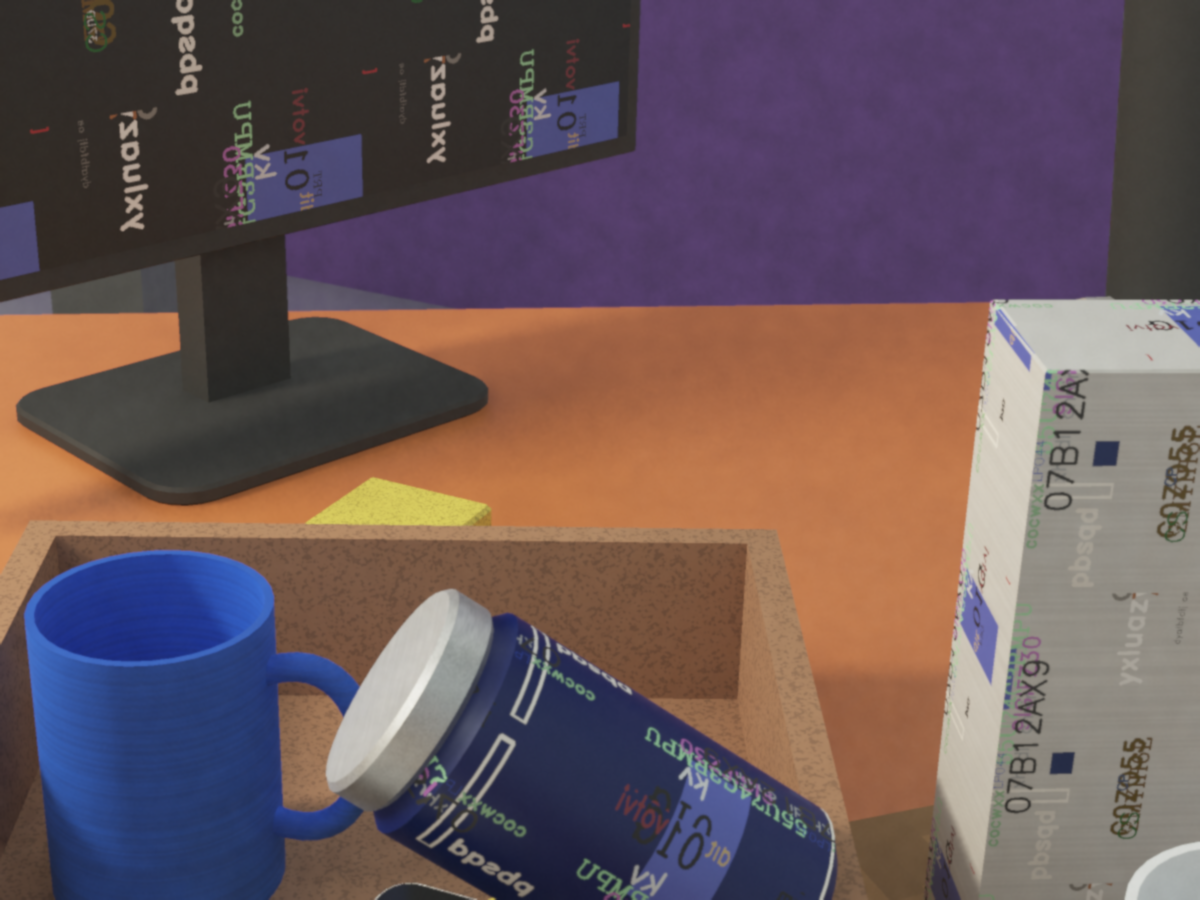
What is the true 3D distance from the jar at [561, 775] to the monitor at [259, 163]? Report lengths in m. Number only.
0.583

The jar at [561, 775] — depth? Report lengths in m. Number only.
0.536

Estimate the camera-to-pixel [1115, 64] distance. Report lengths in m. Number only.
2.937

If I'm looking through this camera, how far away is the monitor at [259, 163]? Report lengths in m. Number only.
1.040

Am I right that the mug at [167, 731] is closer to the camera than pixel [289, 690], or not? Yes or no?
yes

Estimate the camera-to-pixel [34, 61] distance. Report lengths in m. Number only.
0.930

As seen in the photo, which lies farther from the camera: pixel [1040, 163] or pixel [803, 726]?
pixel [1040, 163]

